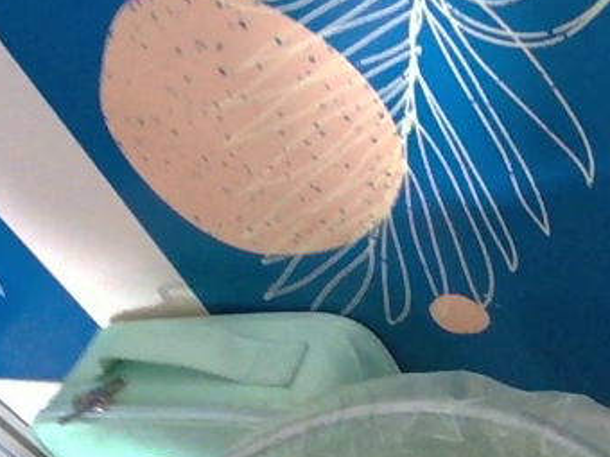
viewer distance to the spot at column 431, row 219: 36 centimeters
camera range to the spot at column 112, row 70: 37 centimeters
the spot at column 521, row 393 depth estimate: 26 centimeters
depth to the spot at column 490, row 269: 37 centimeters
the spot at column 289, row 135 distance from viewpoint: 36 centimeters
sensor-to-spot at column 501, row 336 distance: 40 centimeters
